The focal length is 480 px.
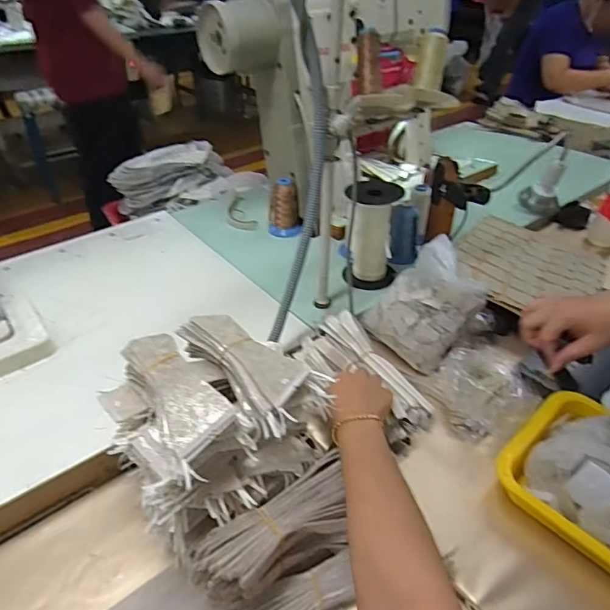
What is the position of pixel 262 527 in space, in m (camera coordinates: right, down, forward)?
(-0.040, 0.209, 0.452)

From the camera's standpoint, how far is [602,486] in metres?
0.500

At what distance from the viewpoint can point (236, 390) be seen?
0.491 meters

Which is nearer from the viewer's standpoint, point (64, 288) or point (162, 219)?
point (64, 288)

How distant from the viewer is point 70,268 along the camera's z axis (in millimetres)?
881

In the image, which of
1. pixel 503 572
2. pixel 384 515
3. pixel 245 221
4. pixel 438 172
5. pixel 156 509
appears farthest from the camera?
pixel 245 221

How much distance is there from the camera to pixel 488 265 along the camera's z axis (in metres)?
0.830

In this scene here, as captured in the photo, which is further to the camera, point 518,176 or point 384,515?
point 518,176

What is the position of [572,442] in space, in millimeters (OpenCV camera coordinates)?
(302, 155, 542)

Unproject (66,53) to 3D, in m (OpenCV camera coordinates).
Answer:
(-0.863, -0.907, 1.734)

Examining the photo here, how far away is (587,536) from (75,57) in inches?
80.97

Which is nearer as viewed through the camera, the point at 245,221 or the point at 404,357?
the point at 404,357

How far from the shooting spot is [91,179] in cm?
207.3

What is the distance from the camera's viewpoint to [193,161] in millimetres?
1385

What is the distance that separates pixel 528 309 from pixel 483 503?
0.271 meters

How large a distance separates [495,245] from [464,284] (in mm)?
255

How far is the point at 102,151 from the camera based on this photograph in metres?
1.988

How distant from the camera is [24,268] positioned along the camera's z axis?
2.881 ft

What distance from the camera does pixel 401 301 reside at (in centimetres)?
72.4

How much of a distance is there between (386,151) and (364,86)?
23.11 inches

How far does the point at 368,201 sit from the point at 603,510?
50.0cm

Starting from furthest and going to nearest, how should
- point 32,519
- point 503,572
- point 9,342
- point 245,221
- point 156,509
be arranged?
point 245,221
point 9,342
point 32,519
point 503,572
point 156,509

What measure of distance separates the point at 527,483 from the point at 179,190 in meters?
1.146
